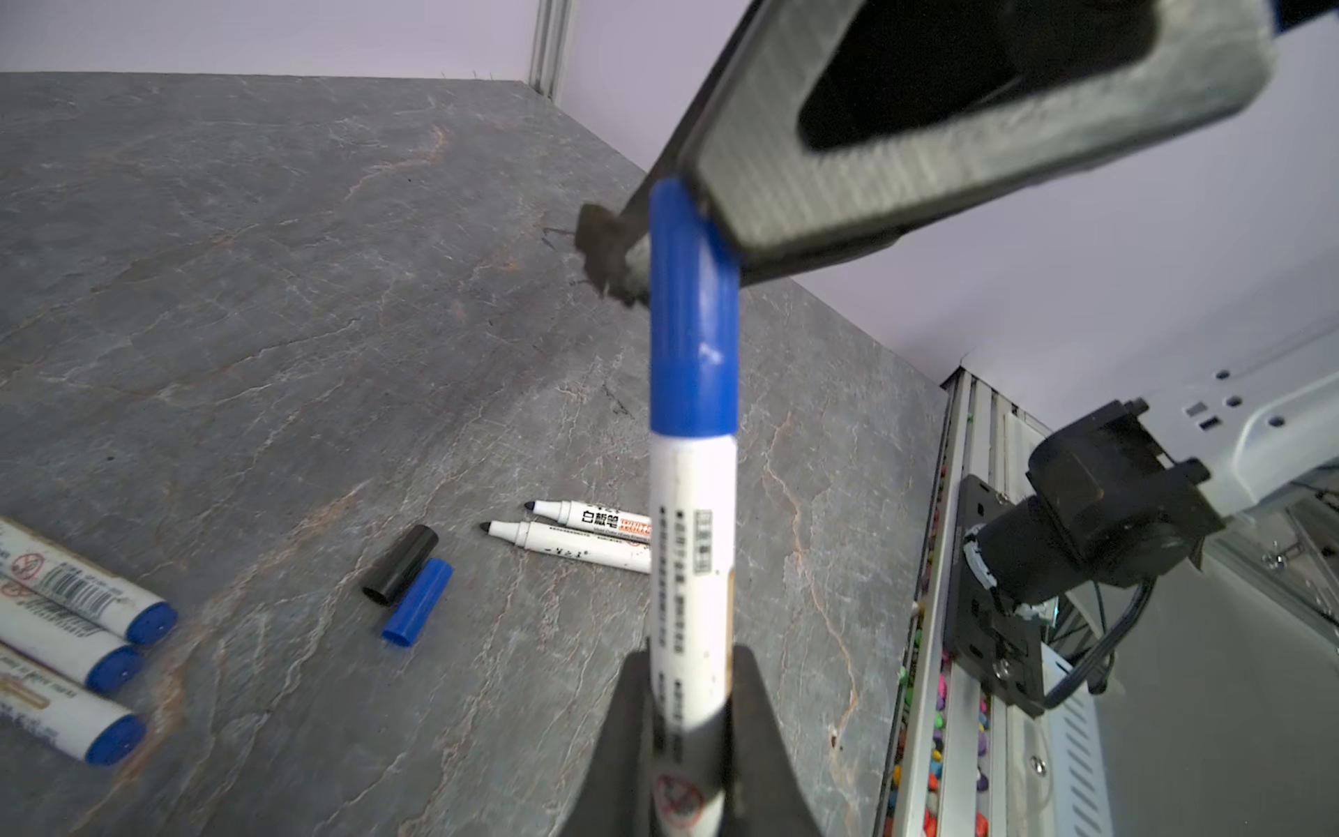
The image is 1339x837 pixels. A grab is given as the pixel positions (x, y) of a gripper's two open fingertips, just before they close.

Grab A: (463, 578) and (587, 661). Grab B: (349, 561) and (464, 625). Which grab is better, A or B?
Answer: B

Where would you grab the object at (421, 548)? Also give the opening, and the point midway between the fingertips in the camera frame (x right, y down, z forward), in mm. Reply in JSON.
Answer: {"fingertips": [[357, 561], [464, 609]], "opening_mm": 52, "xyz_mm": [-123, 75, 217]}

